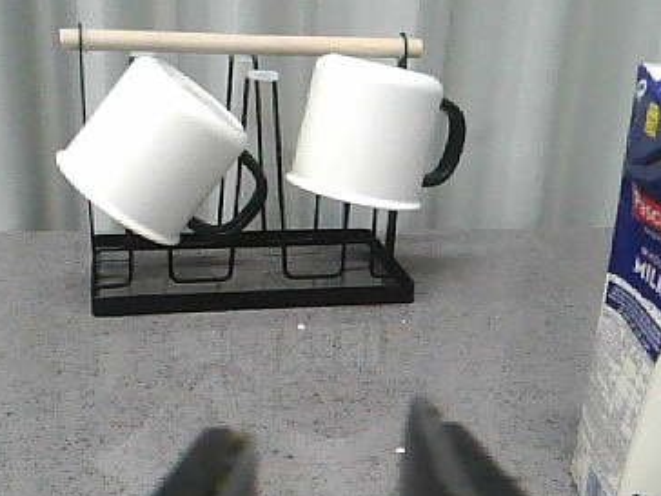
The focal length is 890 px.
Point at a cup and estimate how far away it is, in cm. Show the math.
Pixel: (369, 120)
Edge pixels: (364, 204), (398, 68)
Size in the image = sqrt((398 - 364)**2 + (204 - 68)**2) = 140 px
True size ~ 8.7 cm
Distance = focal length * true size / size in the image = 890 * 8.7 / 140 = 55.3 cm
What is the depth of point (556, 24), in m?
0.768
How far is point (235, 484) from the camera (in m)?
0.097
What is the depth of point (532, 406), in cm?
51.6
